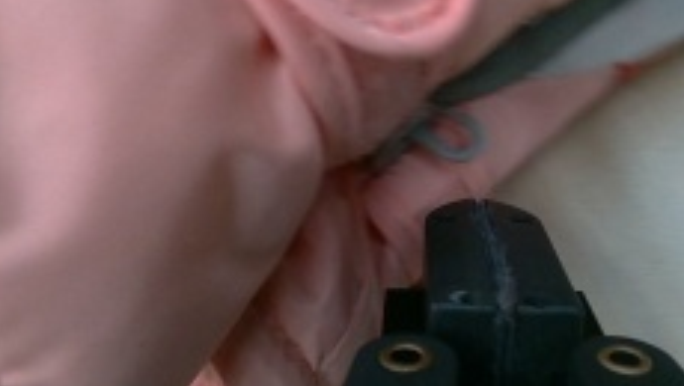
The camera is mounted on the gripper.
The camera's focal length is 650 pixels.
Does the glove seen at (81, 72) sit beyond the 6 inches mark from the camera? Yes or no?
no
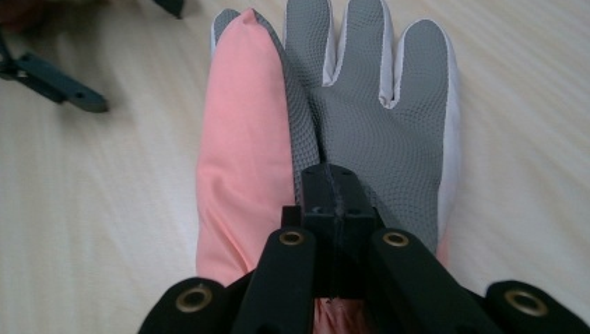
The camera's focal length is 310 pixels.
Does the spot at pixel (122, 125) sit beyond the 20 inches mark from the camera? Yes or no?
no
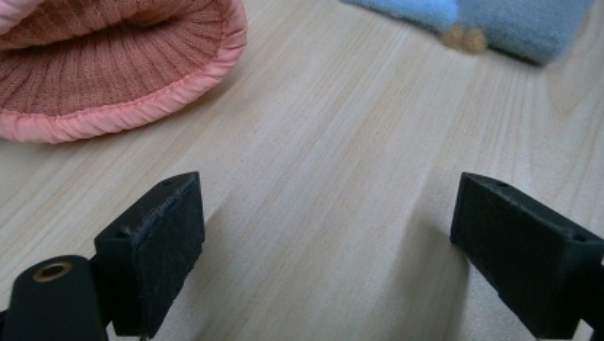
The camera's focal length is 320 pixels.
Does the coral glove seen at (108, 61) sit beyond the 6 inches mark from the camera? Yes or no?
no
